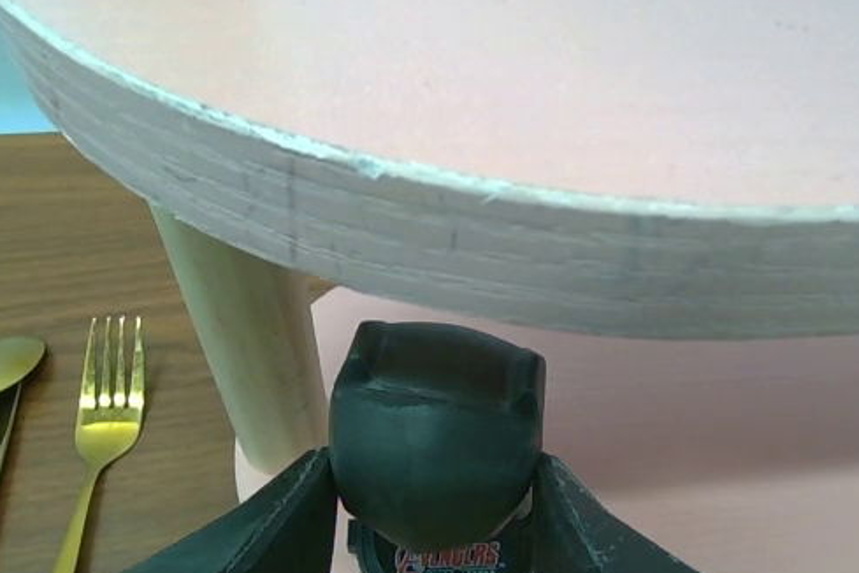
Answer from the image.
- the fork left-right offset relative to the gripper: 13.1 centimetres left.
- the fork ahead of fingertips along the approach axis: 8.5 centimetres.
